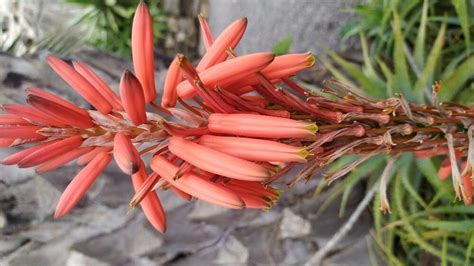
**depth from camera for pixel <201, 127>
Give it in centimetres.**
25.5

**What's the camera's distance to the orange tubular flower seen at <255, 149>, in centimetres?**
24.4

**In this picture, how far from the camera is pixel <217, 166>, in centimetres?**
24.3

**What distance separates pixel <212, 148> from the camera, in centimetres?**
24.8

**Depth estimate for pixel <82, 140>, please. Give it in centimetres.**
25.3

